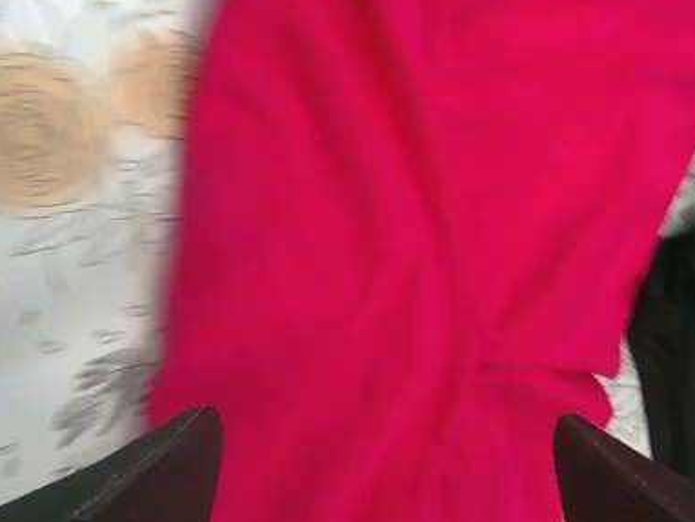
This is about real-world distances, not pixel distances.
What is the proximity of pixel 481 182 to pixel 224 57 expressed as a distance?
104 mm

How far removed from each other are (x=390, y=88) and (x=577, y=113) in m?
0.09

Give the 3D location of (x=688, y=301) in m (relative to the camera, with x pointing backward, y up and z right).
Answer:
(-0.330, -0.019, 0.163)

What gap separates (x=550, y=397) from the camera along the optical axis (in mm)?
307

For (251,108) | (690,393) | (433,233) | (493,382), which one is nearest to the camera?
(251,108)

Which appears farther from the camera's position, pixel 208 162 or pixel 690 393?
pixel 690 393

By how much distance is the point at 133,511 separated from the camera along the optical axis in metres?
0.10

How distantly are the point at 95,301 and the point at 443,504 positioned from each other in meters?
0.16

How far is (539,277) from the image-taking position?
292 mm

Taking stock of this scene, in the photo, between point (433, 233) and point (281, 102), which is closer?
point (281, 102)

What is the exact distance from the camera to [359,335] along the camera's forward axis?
244 millimetres

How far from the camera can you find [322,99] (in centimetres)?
22.5

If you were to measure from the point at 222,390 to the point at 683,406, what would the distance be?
250 mm

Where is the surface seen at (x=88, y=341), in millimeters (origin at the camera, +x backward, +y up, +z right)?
(-201, -23, -72)

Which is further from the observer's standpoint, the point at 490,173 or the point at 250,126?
the point at 490,173

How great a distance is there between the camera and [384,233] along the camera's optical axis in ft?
0.79

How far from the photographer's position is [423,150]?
24.5 centimetres

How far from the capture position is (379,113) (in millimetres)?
237

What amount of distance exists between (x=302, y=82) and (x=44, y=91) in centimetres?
7.2

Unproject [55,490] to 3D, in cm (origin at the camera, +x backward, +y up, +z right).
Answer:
(-9.6, -3.1, -4.0)

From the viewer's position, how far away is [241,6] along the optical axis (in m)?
0.21

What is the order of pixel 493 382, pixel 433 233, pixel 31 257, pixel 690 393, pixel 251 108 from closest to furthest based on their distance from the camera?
pixel 31 257 → pixel 251 108 → pixel 433 233 → pixel 493 382 → pixel 690 393

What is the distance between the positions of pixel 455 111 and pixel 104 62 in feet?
0.39
